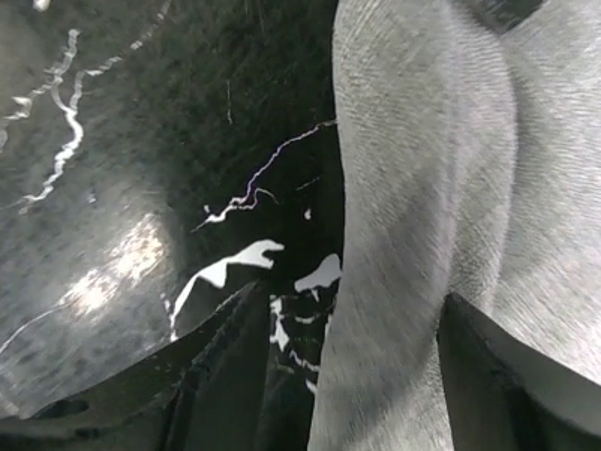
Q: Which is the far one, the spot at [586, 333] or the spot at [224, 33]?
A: the spot at [586, 333]
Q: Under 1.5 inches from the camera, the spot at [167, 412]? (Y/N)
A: N
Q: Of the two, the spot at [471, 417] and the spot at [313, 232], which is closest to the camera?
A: the spot at [471, 417]
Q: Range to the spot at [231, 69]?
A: roughly 5.6 inches
